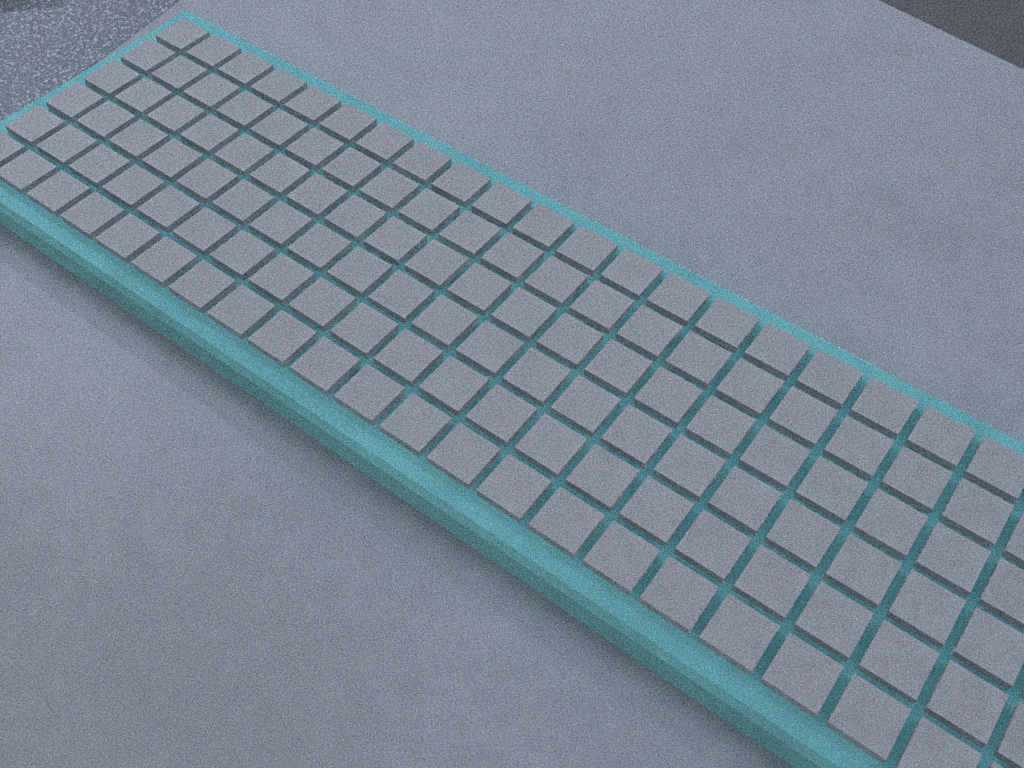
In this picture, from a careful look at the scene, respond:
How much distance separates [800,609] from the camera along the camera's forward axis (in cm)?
28.0

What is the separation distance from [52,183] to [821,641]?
0.309 m

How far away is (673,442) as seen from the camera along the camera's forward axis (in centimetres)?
31.3

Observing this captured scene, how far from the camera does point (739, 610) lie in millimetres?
277

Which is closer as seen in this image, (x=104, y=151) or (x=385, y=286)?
(x=385, y=286)

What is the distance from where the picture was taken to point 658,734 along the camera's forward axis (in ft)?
0.895

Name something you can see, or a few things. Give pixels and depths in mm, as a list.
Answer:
- keyboard (555,398): 322 mm

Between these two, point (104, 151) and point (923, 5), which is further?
point (923, 5)

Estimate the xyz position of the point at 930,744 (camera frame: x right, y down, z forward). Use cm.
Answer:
(10.6, 9.1, 25.6)

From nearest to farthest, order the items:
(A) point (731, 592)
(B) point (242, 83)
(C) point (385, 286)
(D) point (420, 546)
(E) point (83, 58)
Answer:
(A) point (731, 592) < (D) point (420, 546) < (C) point (385, 286) < (B) point (242, 83) < (E) point (83, 58)

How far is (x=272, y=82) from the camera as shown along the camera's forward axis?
41.2 cm

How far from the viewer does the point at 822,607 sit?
0.278m

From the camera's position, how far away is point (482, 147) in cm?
41.7

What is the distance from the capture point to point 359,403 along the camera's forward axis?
1.037 ft

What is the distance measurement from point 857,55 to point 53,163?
0.347 meters

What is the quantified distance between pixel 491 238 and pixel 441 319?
4.2cm

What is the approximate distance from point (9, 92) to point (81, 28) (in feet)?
0.167

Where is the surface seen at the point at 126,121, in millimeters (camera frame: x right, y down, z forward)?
(-151, -103, 396)
